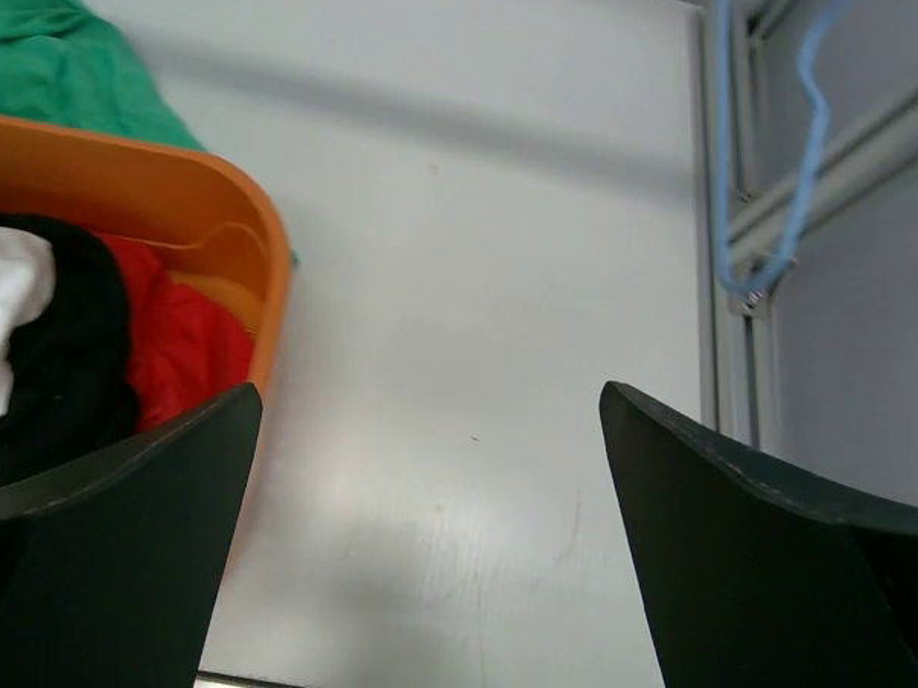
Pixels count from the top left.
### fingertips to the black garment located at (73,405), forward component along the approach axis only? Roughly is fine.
3 inches

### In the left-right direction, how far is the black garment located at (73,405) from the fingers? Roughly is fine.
7 inches left

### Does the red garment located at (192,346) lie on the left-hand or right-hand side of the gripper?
Left

